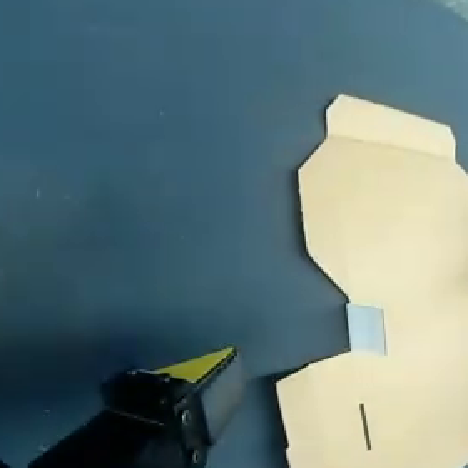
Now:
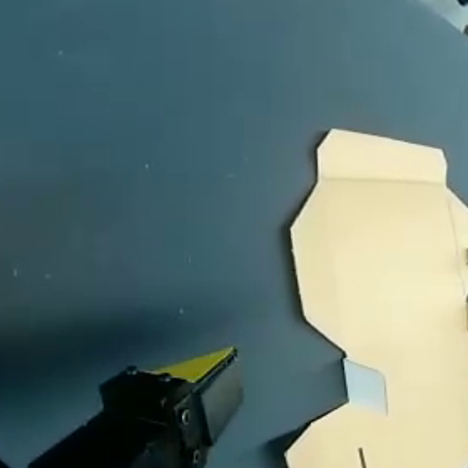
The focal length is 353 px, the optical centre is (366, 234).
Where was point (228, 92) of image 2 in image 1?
[240, 61]
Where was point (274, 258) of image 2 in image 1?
[280, 202]
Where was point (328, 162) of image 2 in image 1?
[336, 123]
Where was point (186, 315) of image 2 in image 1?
[193, 244]
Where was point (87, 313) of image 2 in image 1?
[102, 235]
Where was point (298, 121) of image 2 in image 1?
[305, 87]
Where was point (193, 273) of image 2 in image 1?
[202, 208]
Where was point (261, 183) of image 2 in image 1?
[269, 136]
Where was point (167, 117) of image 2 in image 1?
[187, 79]
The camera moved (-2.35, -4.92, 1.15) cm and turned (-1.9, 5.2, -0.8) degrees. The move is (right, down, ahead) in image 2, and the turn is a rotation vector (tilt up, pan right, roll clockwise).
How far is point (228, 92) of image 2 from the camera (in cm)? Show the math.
Match in image 1: (240, 61)
Lens distortion: too large to triangulate
Depth by eye ≈ 22.1 cm
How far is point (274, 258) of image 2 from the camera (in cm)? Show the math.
Match in image 1: (280, 202)
Lens distortion: small
Without the rotation = (280, 202) rotated by (1.9, -5.2, 0.8) degrees = (245, 188)
Disparity in y = 188 - 258 = -70 px
Pixels from centre = 188 - 234 = -46 px
Depth = (focal length · move down - pixels from centre · move ahead) / disparity = (353 · (-4.92) - (-46) · 1.15) / (-70) = (-1736.76 - (-52.9)) / (-70) = -1683.86 / (-70) = 24.1 cm
